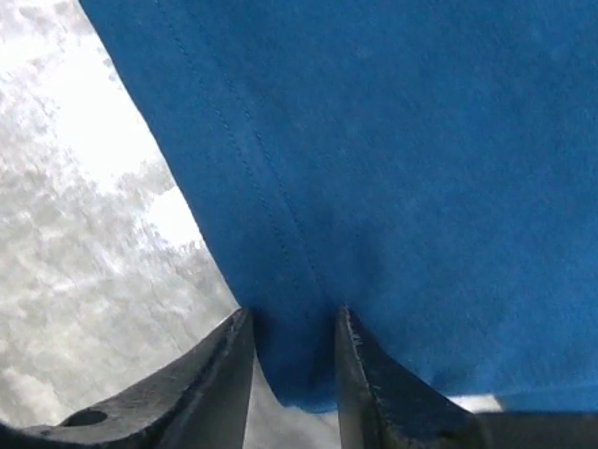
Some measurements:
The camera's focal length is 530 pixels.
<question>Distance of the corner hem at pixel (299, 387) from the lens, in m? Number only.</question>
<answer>0.149</answer>
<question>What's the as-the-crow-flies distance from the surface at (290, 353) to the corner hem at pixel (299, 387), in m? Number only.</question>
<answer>0.010</answer>
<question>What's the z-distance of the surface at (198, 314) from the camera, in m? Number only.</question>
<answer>0.151</answer>
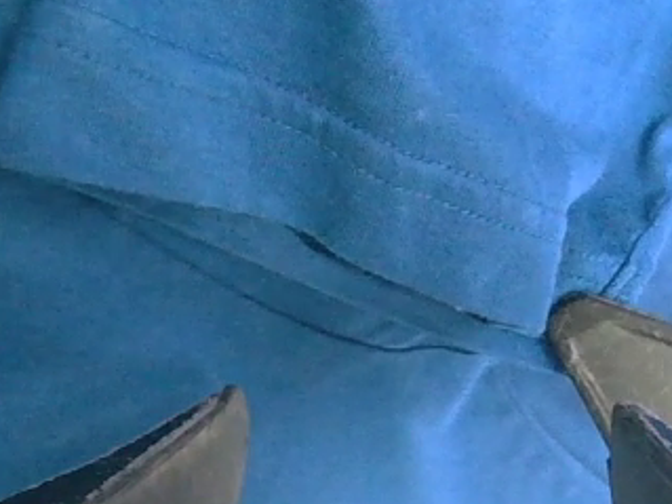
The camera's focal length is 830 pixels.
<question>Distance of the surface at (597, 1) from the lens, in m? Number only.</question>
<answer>0.188</answer>
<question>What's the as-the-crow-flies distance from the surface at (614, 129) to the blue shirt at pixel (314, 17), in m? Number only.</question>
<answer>0.091</answer>
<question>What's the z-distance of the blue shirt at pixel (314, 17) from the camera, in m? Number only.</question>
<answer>0.148</answer>
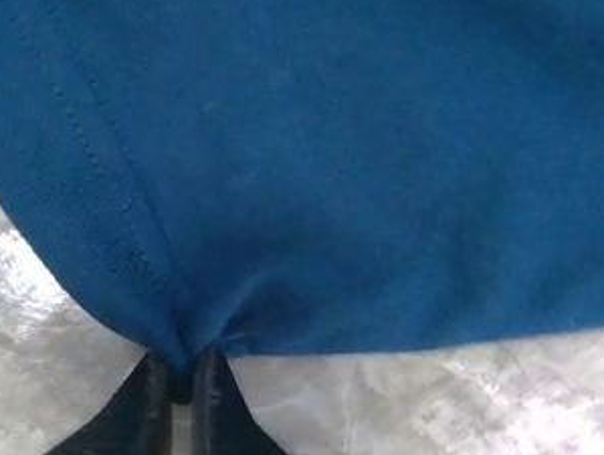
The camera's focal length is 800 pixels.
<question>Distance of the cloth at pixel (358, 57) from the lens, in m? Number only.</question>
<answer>0.147</answer>
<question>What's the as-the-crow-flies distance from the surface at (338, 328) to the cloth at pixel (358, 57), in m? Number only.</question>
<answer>0.049</answer>
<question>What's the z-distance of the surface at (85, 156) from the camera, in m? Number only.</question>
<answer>0.144</answer>
